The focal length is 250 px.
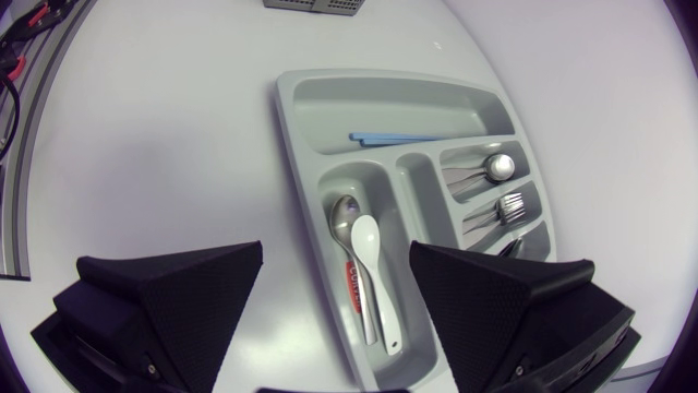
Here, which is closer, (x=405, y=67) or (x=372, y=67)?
(x=372, y=67)

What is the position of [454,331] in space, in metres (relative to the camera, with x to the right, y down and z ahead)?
(0.037, 0.047, 0.063)

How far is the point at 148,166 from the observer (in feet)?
0.493

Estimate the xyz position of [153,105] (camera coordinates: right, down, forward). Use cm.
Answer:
(-16.1, -6.8, 16.3)

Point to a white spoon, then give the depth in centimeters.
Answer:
(371, 262), 19.4 centimeters

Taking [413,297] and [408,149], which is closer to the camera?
[413,297]

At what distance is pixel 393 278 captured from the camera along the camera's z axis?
19.3 centimetres

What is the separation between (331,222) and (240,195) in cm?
7.2

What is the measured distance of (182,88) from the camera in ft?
0.589

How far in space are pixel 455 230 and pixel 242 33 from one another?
29.7 cm

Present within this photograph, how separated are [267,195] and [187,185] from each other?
0.212ft

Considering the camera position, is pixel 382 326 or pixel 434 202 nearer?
pixel 382 326

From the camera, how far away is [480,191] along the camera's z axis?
0.279 metres

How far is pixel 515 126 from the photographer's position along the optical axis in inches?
12.43

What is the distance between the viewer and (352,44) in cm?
29.3

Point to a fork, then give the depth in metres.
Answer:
[513,205], 0.299 metres

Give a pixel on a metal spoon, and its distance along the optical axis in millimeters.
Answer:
(348, 218), 190 millimeters

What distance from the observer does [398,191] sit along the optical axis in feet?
0.613

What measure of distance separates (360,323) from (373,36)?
364mm

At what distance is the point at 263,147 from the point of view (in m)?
0.197
